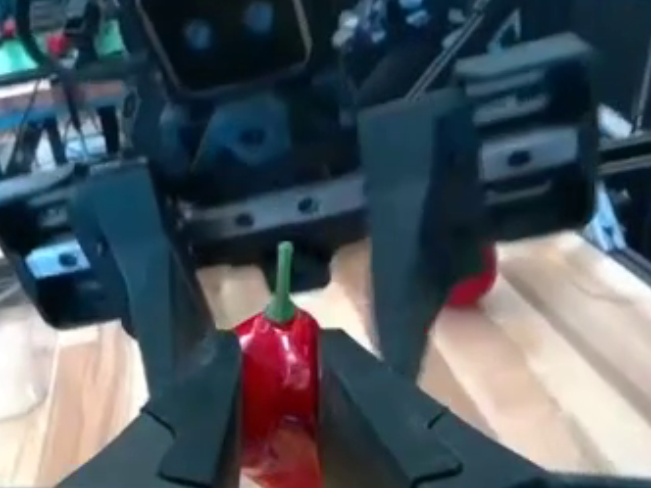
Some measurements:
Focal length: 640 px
am i right that the red pepper at x=279, y=404 is further from camera than the point at x=275, y=140
No.

For the point at x=438, y=106 and the point at x=538, y=173, whose distance to the camera is larger?
The point at x=538, y=173.

distance camera the point at x=506, y=179
[millimetres]
Approx. 194 millimeters.

What's the z-distance of the point at x=524, y=195 from the camera? [millimetres]
Approx. 196 millimeters.

